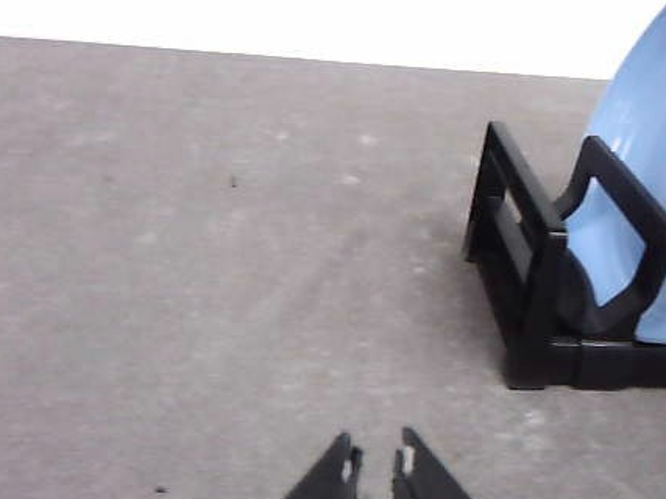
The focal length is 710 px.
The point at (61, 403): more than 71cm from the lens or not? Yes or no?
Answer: no
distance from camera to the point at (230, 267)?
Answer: Along the camera's viewing axis, the point at (230, 267) is 38.1cm out.
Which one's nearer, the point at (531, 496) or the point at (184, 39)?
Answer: Looking at the point at (531, 496) and the point at (184, 39), the camera sits closer to the point at (531, 496).
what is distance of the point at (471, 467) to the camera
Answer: Along the camera's viewing axis, the point at (471, 467) is 26.8cm out.
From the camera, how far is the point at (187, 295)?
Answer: The range from the camera to the point at (187, 295) is 35.6cm.
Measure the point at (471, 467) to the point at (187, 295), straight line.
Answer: A string stretched from the point at (471, 467) to the point at (187, 295) would measure 16.5cm.
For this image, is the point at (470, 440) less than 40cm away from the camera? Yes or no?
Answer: yes
